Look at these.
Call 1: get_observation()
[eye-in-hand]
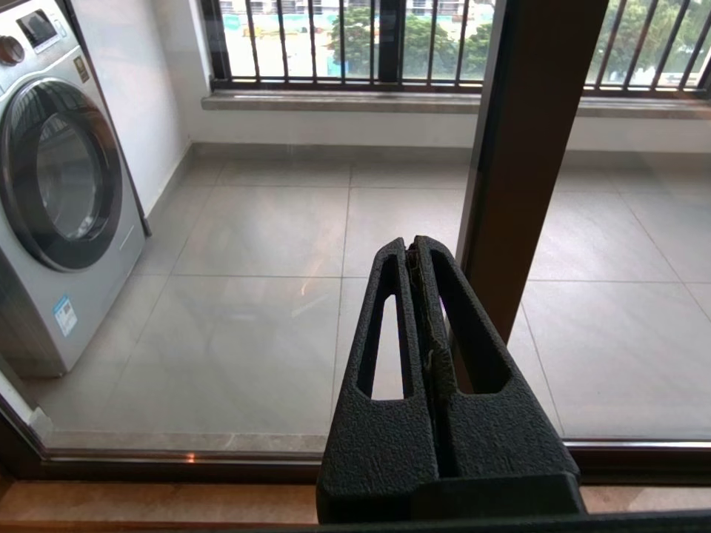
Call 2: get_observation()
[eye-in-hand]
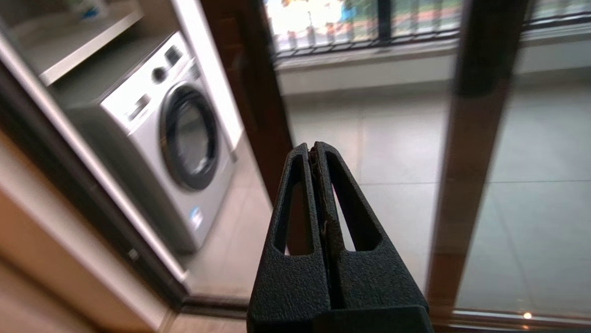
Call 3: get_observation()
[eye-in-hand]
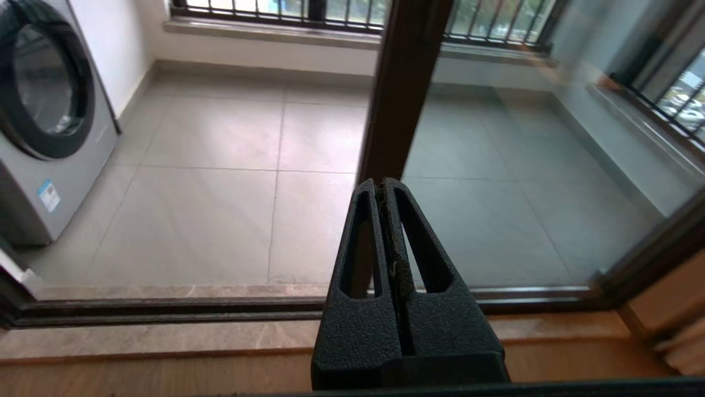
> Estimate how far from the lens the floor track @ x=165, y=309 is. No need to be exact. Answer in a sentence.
It's about 1.17 metres away.
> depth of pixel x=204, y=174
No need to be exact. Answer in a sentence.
That's 1.72 metres.
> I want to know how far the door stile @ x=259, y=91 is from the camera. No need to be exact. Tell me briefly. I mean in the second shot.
About 0.59 metres from the camera.
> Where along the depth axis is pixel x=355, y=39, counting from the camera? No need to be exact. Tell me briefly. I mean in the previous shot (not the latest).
Depth: 2.63 metres.
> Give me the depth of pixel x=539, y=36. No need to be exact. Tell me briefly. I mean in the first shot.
Approximately 0.50 metres.
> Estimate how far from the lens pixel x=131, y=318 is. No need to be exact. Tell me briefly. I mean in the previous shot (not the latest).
Around 1.24 metres.
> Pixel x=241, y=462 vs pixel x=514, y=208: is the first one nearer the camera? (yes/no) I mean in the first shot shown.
No
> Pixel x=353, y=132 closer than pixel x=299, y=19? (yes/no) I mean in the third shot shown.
Yes
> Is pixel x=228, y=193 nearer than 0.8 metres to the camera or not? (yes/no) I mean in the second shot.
No
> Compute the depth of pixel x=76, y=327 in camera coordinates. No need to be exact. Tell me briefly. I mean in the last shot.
1.09 metres or so.
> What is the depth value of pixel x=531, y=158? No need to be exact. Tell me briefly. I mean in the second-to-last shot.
About 1.58 metres from the camera.
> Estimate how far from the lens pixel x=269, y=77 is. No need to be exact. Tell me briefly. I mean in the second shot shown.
0.57 metres, roughly.
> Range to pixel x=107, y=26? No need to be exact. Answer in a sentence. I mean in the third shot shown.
It's about 1.75 metres away.
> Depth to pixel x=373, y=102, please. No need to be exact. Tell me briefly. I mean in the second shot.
2.41 metres from the camera.
